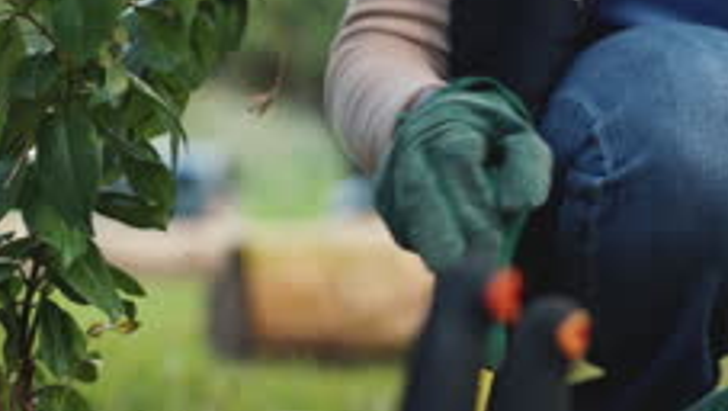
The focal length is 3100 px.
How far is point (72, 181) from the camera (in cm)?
207.5
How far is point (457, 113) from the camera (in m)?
1.784
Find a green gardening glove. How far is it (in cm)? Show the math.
Location: (463, 174)
Opposite edges: (421, 258), (508, 91)
Apparent size = √((508 - 421)² + (258 - 91)²) = 188 px
True size ≈ 10.6 cm
Distance = focal length · true size / apparent size = 3100 · 10.6 / 188 = 174.8 cm
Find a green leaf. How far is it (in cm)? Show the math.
Location: (72, 162)
Opposite edges: (68, 107), (78, 219)
Apparent size = √((78 - 68)² + (219 - 107)²) = 112 px
True size ≈ 7.6 cm
Distance = focal length · true size / apparent size = 3100 · 7.6 / 112 = 210.4 cm
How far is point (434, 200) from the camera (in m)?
1.735
